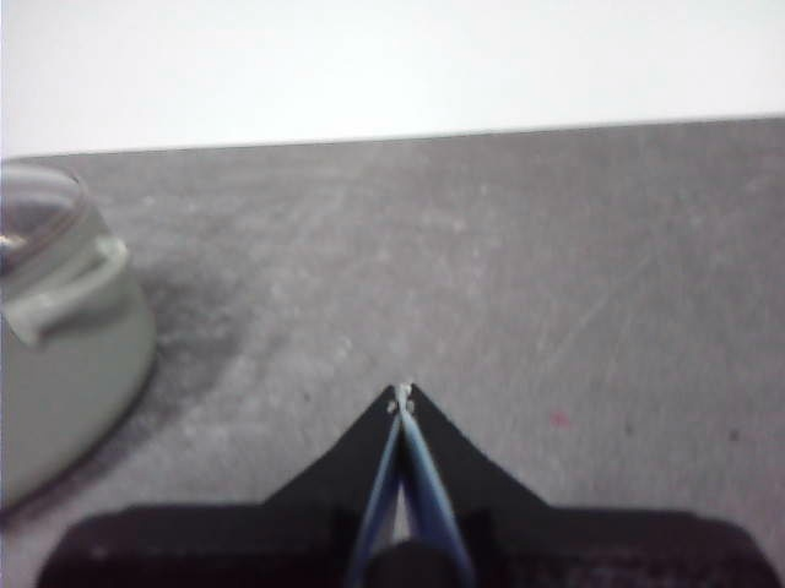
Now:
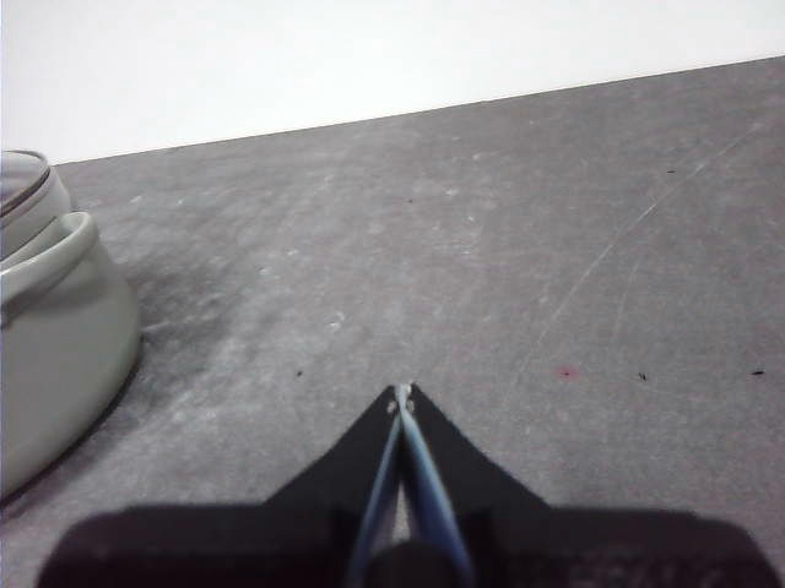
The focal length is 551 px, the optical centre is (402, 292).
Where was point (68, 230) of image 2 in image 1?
[102, 256]
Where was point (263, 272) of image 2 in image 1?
[273, 290]
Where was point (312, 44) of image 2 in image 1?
[331, 62]
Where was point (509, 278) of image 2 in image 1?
[510, 320]
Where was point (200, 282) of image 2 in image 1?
[212, 295]
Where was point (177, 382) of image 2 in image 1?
[188, 396]
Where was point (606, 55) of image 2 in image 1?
[614, 99]
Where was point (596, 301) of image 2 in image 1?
[590, 351]
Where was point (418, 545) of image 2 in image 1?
on the gripper
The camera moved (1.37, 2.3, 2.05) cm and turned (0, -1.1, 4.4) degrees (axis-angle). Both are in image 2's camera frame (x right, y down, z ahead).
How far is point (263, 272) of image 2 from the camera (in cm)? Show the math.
Match in image 1: (273, 290)
Lens distortion: small
Without the rotation = (273, 290) rotated by (0, 1.1, -4.4) degrees = (284, 299)
Disparity in y = 299 - 272 = 27 px
Pixels from centre = 299 - 292 = 7 px
Depth = (focal length · move down - pixels from centre · move ahead) / disparity = (551 · 2.3 - 7 · 2.05) / 27 = (1267.3 - 14.35) / 27 = 1252.95 / 27 = 46.4 cm
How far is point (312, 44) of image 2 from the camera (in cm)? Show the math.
Match in image 1: (331, 62)
Lens distortion: small
Without the rotation = (331, 62) rotated by (0, 1.1, -4.4) degrees = (324, 68)
Disparity in y = 68 - 44 = 24 px
Pixels from centre = 68 - 292 = -224 px
Depth = (focal length · move down - pixels from centre · move ahead) / disparity = (551 · 2.3 - (-224) · 2.05) / 24 = (1267.3 - (-459.2)) / 24 = 1726.5 / 24 = 71.9 cm
